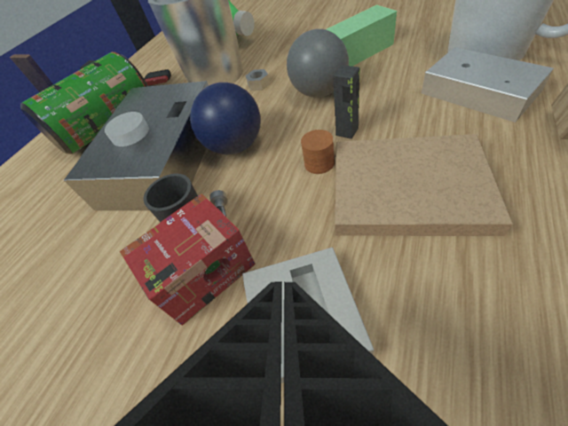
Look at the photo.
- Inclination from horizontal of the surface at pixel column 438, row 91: 90 deg
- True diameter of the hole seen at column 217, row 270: 2.0 centimetres
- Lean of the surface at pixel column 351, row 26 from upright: 90 deg
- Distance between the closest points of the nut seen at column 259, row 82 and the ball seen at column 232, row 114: 7.2 centimetres
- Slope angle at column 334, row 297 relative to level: 0 deg
